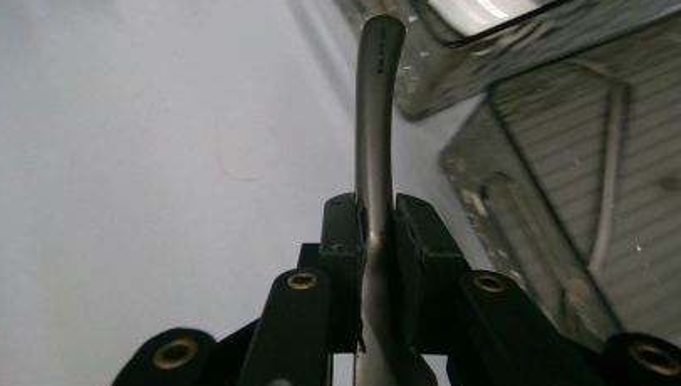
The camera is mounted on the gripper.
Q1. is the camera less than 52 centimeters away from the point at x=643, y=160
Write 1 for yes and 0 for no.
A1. 1

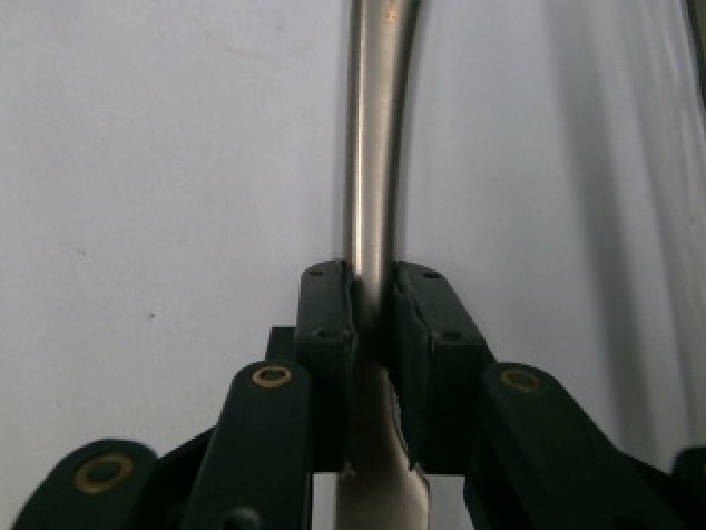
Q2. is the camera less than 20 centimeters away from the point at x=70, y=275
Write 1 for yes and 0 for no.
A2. 1

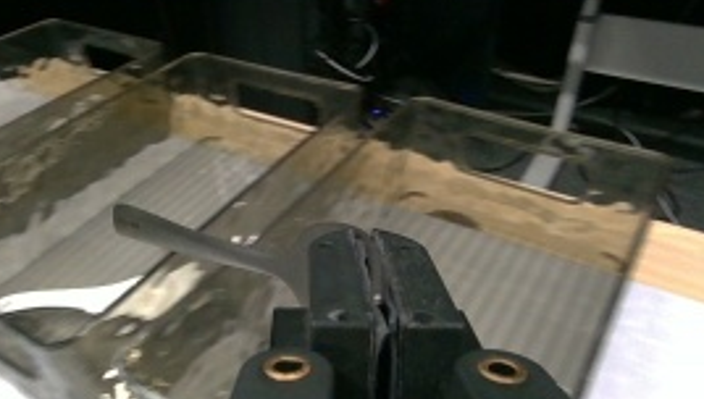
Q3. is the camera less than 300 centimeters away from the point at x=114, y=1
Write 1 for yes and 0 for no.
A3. 1

